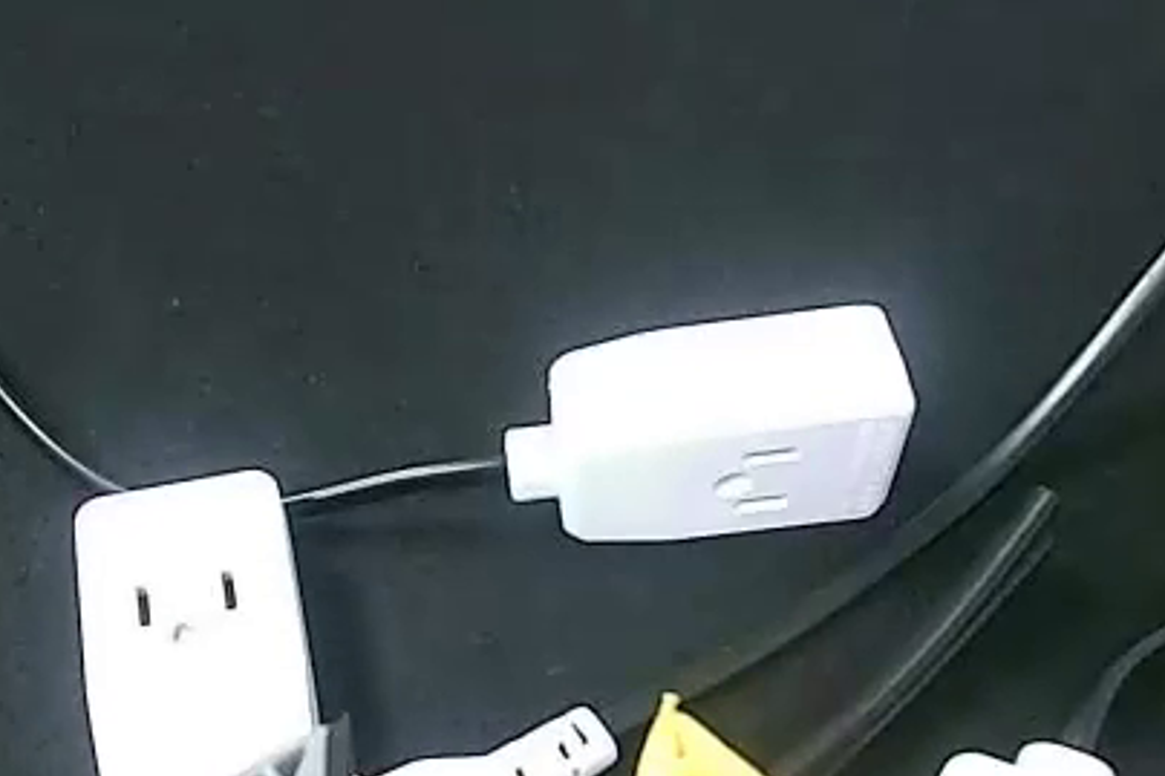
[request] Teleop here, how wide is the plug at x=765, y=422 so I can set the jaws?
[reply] approx. 3.1 cm
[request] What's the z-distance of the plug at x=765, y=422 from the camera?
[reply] approx. 18.0 cm
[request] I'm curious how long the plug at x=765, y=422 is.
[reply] approx. 5.6 cm
